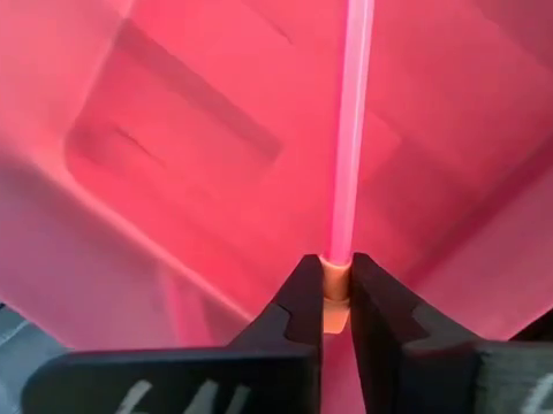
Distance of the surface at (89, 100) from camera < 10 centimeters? no
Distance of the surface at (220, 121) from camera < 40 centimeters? yes
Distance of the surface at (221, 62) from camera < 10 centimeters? no
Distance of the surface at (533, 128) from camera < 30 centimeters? yes
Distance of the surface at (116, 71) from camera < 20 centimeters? yes
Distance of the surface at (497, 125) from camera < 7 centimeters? no
